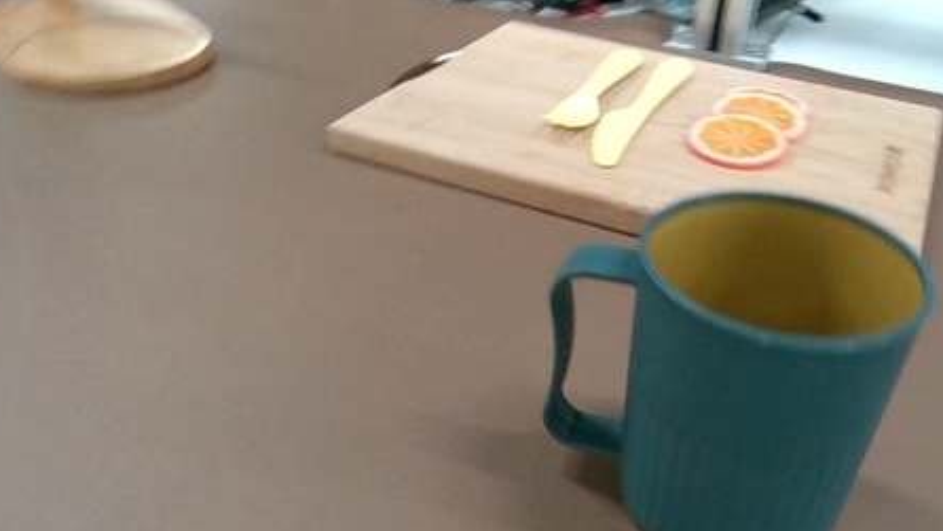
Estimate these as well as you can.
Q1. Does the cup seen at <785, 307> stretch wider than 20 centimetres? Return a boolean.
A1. false

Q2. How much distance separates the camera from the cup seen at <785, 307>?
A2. about 27.6 centimetres

